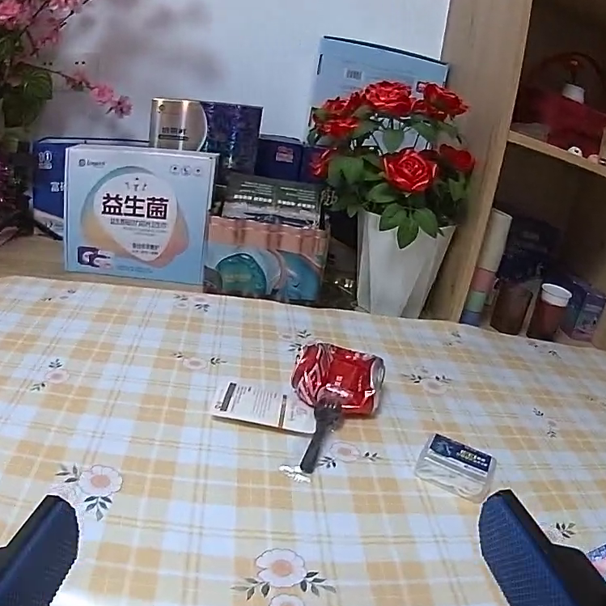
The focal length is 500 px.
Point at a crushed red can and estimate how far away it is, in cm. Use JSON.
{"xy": [339, 375], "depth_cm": 57.7}
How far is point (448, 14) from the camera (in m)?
0.893
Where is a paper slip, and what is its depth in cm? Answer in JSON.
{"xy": [258, 404], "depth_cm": 53.2}
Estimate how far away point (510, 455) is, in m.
0.535
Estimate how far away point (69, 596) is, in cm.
30.6
